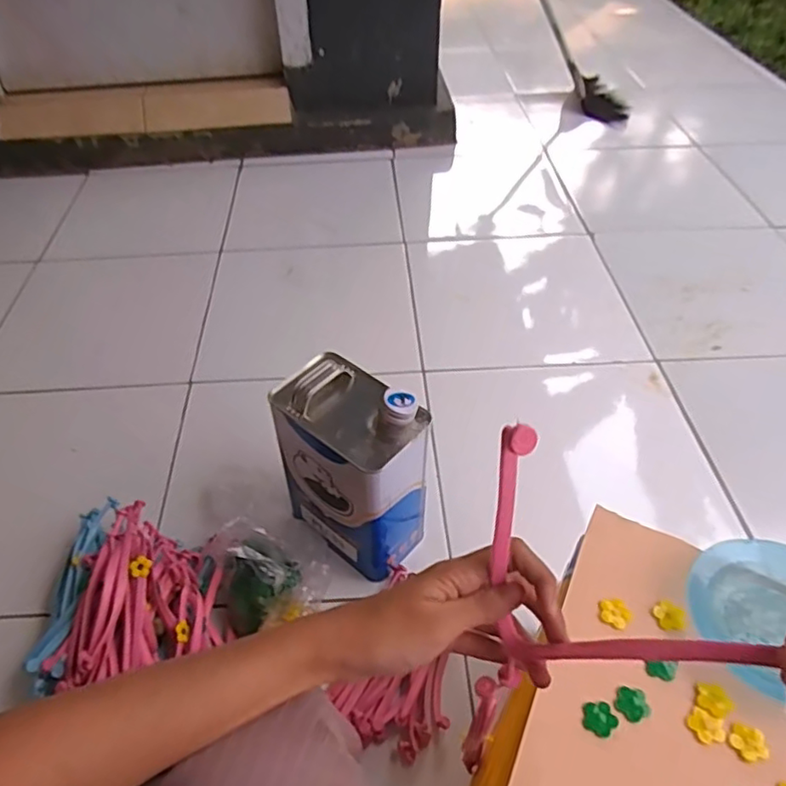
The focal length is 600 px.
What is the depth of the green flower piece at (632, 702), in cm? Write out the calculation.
Opposite edges: (632, 688), (632, 723)
Actual size ~ 2.6 cm
Size in pixels = 723 - 688 = 35 px
Distance from the camera = focal length * actual size / size in pixels = 600 * 2.6 / 35 = 44.6 cm
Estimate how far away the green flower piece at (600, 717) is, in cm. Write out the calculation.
Opposite edges: (581, 720), (619, 720)
Actual size ~ 2.7 cm
Size in pixels = 619 - 581 = 38 px
Distance from the camera = focal length * actual size / size in pixels = 600 * 2.7 / 38 = 42.6 cm
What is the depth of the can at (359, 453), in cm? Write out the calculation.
Opposite edges: (349, 361), (349, 565)
Actual size ~ 24.5 cm
Size in pixels = 565 - 361 = 204 px
Distance from the camera = focal length * actual size / size in pixels = 600 * 24.5 / 204 = 72.1 cm
